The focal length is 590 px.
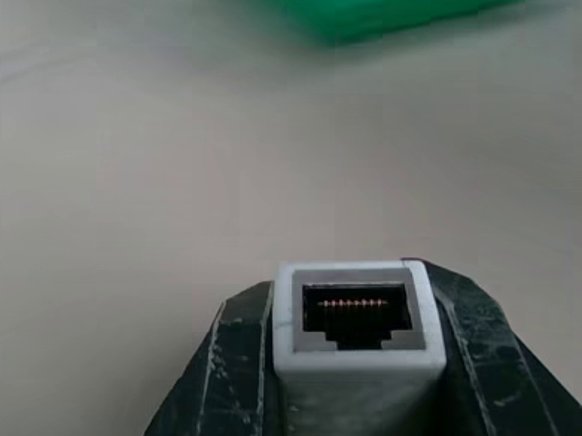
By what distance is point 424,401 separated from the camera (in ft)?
0.234

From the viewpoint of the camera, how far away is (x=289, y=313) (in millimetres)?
73

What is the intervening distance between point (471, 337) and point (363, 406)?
16 millimetres

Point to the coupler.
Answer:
(352, 326)

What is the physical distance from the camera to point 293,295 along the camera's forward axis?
0.247 feet

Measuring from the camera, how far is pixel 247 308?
0.254 feet

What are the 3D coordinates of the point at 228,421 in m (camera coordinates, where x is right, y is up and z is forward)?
(-0.006, -0.021, 0.059)

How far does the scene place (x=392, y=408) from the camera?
7.3 cm

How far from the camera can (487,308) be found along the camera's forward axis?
74 mm

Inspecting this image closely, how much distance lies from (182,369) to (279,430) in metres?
0.018

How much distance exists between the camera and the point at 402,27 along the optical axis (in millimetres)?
183

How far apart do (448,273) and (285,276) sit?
0.024 metres

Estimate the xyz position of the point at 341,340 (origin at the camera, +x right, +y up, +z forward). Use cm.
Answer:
(0.6, -1.6, 7.4)

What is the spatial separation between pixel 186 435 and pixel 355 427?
0.085 ft

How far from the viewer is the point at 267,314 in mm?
75
